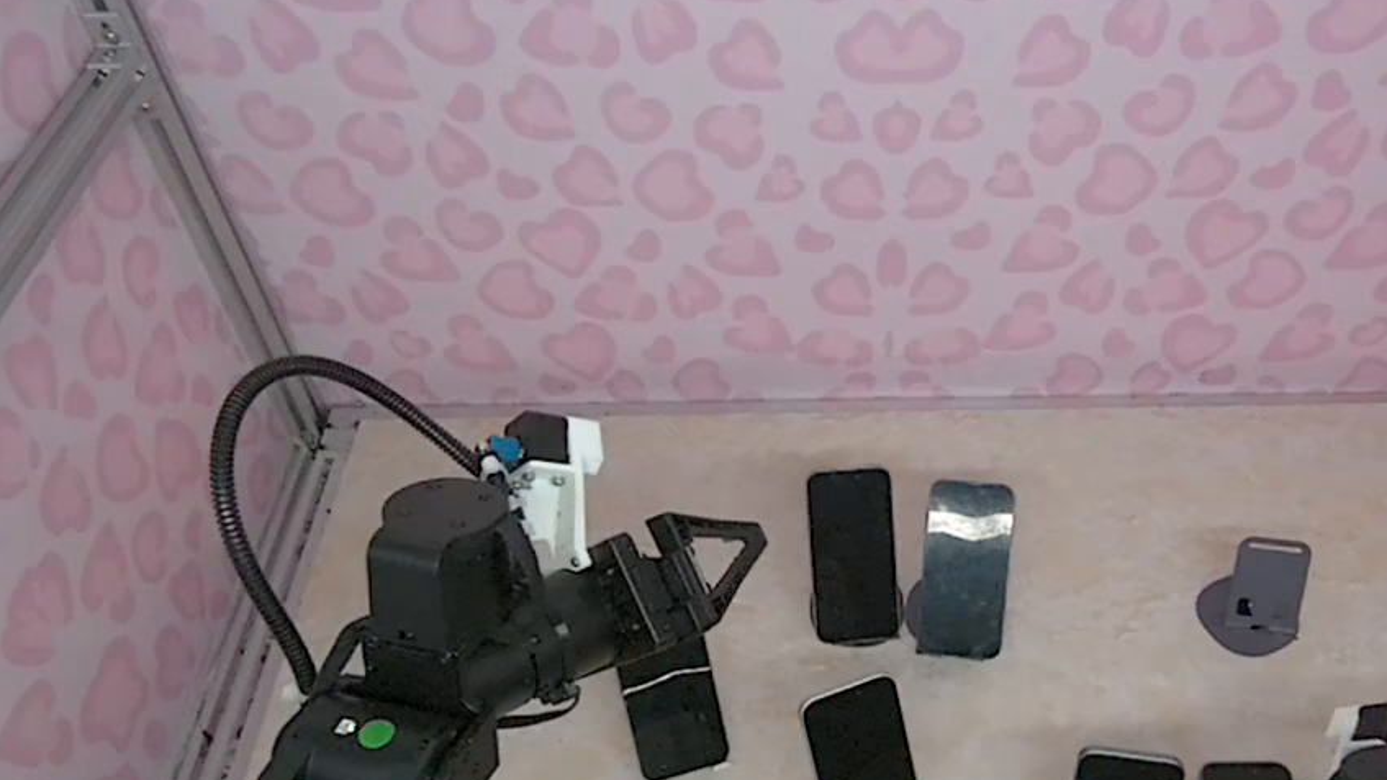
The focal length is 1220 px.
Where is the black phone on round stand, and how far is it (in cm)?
(858, 738), 83.7 cm
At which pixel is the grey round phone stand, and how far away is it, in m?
(1256, 610), 1.020 m
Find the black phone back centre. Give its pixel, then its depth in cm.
(852, 518), 99.5 cm
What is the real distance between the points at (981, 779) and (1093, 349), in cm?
46.7
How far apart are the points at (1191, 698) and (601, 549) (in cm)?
57.9
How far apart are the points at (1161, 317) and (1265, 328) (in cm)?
10.9
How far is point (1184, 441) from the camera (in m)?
1.22
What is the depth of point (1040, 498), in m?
1.17
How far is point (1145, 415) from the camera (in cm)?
123.6
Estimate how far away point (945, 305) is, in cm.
117.3
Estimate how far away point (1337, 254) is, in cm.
113.6
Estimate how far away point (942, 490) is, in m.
1.02
